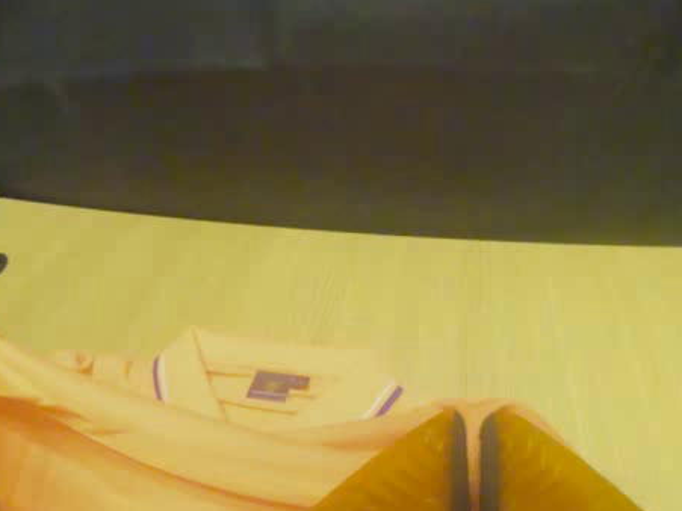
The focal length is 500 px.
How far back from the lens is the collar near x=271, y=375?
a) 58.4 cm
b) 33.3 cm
b)
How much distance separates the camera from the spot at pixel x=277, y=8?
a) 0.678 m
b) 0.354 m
b)
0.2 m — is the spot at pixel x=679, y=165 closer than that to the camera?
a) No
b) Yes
a)
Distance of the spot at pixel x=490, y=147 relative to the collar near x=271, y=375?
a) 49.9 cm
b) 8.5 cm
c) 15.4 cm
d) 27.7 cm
d)
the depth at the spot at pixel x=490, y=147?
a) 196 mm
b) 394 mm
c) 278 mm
b)
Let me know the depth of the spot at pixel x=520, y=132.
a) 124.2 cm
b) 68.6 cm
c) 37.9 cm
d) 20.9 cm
c)
